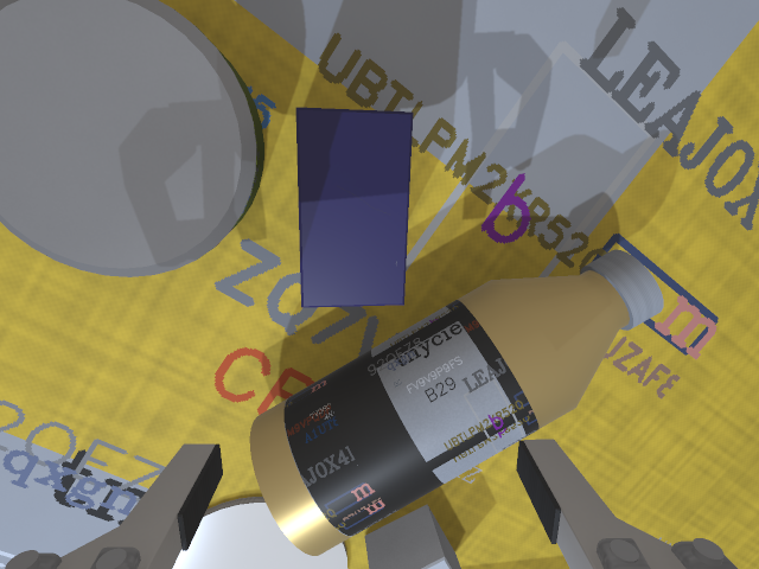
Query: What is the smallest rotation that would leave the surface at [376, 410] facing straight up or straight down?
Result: 46°.
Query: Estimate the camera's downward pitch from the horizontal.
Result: 71°.
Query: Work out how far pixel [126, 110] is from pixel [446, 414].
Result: 136 millimetres.
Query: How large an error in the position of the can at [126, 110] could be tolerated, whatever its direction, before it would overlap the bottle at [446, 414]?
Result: 65 millimetres.
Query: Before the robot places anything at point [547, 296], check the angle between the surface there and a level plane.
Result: 65°.
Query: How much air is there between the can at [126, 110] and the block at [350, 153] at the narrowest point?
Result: 13 millimetres.
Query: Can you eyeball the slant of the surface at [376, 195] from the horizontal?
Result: 0°.
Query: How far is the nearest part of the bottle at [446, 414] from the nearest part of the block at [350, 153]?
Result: 19 millimetres.
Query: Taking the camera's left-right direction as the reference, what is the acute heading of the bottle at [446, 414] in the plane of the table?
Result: 29°.
